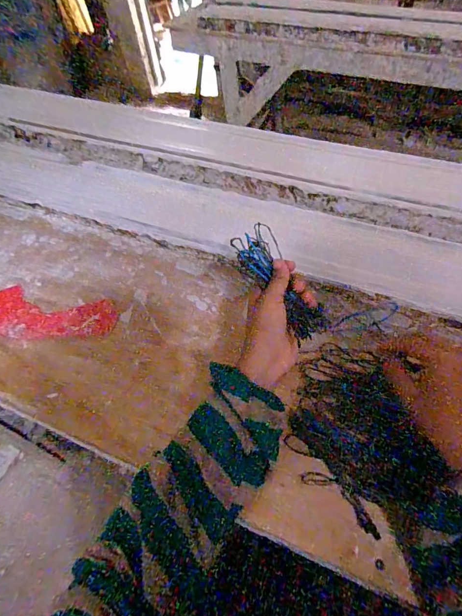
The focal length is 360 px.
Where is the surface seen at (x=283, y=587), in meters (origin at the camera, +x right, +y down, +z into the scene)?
(0.049, 0.249, 0.342)

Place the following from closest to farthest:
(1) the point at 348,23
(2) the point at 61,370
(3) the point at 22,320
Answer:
(2) the point at 61,370 → (3) the point at 22,320 → (1) the point at 348,23

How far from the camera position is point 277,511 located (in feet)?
1.194

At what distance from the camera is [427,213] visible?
55.1cm

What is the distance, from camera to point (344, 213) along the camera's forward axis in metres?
0.599

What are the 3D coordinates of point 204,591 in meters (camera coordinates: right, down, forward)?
(-0.021, 0.241, 0.332)

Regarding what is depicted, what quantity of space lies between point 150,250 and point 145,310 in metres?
0.120

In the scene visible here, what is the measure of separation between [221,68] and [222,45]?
0.293ft

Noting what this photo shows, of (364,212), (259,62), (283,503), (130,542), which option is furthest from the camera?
(259,62)

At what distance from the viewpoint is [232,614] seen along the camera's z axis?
1.082 feet

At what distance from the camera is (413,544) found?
338mm

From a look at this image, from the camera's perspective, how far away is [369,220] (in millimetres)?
590

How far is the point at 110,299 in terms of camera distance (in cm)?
54.4

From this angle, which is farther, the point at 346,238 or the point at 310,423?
the point at 346,238

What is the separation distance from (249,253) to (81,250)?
348 mm

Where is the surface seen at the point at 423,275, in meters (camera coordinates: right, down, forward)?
(0.328, -0.057, 0.587)

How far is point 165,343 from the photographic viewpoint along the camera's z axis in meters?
0.484

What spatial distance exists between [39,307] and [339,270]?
47.7 cm

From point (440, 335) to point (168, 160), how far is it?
565 mm

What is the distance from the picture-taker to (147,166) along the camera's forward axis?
2.396ft

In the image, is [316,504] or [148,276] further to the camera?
[148,276]

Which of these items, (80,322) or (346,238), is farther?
(346,238)

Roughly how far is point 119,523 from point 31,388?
0.216 meters
